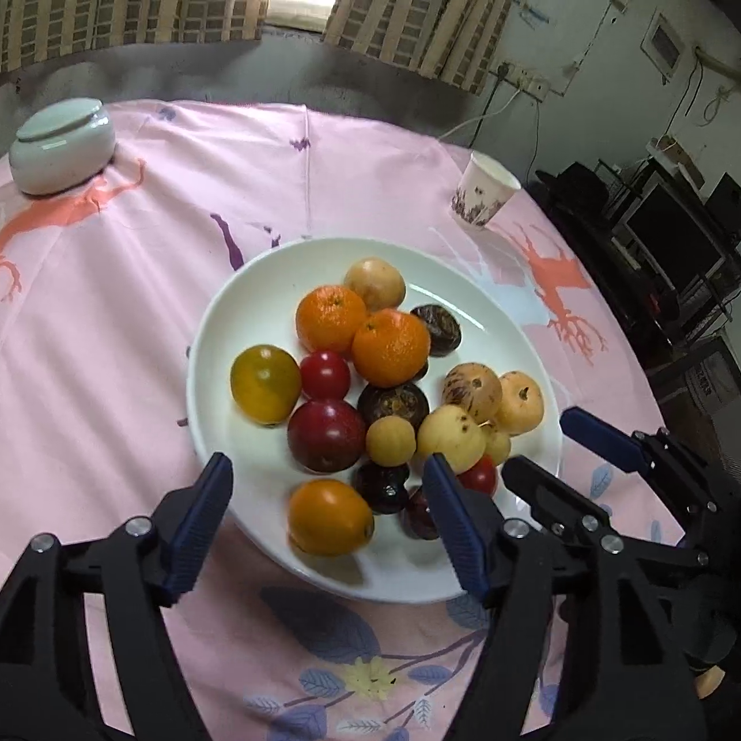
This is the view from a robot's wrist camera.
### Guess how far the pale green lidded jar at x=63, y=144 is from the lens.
235 mm.

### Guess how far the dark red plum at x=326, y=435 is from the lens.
169 mm.

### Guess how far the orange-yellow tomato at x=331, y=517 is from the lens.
147 mm.

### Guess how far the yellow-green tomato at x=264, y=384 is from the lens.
177 mm.

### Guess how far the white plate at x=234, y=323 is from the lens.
210 mm.

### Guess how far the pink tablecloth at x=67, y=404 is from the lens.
177 mm.

